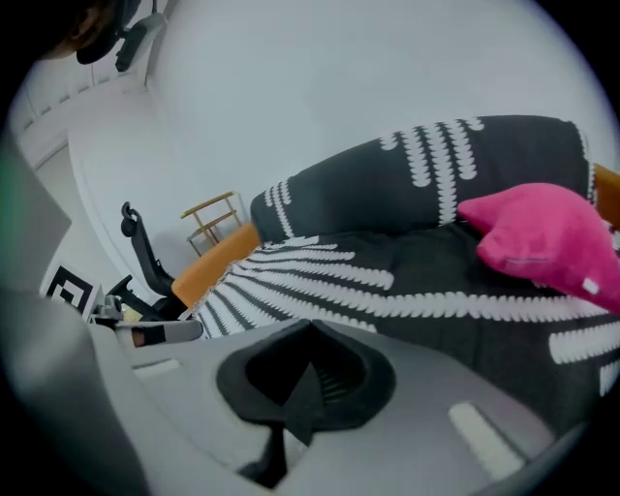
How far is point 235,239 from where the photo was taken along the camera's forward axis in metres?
0.788

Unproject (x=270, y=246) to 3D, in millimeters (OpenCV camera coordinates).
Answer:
(-223, -8, 767)

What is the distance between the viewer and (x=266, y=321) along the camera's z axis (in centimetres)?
33.5

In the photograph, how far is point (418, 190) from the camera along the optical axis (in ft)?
1.167

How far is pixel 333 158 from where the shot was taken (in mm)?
454

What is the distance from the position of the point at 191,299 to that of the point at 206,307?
0.738 ft

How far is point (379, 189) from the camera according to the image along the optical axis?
41.7cm

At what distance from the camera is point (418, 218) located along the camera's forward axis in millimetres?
392

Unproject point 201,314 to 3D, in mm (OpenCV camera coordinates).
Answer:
(-501, 298, 532)

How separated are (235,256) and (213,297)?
29.5 cm

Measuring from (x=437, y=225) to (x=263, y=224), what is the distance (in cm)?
76.7

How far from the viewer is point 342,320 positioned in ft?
0.855

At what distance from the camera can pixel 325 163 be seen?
0.477 meters

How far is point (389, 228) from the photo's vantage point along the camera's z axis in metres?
0.453

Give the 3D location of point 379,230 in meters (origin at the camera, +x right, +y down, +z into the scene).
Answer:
(0.229, -0.062, 0.475)
